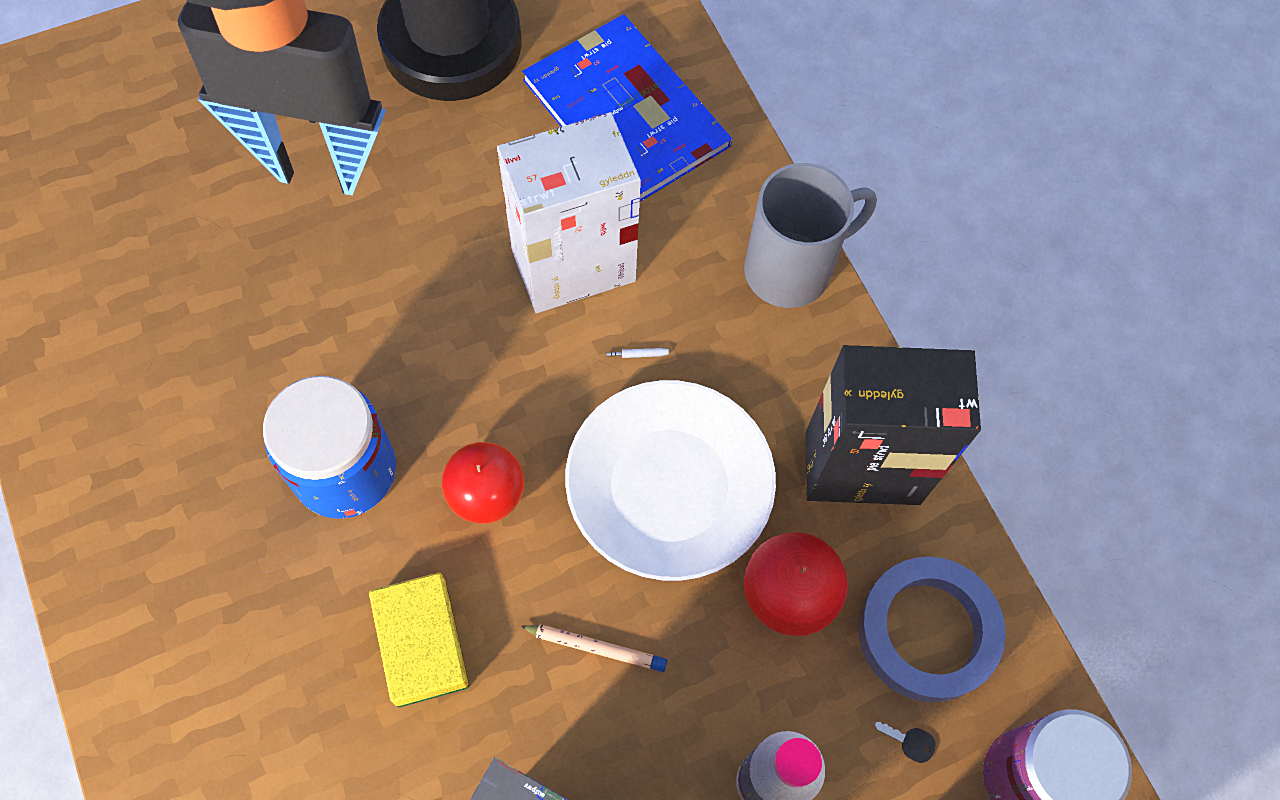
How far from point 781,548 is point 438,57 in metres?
0.564

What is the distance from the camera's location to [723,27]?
6.702 ft

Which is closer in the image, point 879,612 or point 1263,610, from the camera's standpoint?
point 879,612

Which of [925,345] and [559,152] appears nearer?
[559,152]

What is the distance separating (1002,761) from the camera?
890 millimetres

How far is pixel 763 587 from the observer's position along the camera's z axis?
3.035 ft

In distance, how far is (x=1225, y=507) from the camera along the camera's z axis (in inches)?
68.70

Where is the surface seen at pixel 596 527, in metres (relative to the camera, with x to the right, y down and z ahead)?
(-0.035, 0.104, 0.987)

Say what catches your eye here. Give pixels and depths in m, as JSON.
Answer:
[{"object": "box", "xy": [572, 210], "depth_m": 0.940}, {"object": "jar", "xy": [329, 446], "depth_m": 0.909}]

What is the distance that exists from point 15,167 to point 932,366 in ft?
2.772

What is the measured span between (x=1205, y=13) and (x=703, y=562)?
164.0 centimetres

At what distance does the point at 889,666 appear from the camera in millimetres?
944

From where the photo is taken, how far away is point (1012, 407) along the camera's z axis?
1.795 m

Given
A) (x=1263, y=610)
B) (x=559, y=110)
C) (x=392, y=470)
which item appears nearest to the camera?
(x=392, y=470)

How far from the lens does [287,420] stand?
916 mm

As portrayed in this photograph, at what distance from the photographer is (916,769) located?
0.938 m

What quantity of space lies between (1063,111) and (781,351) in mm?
1172

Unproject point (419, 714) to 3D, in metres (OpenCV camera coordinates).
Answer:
(-0.171, 0.244, 0.944)
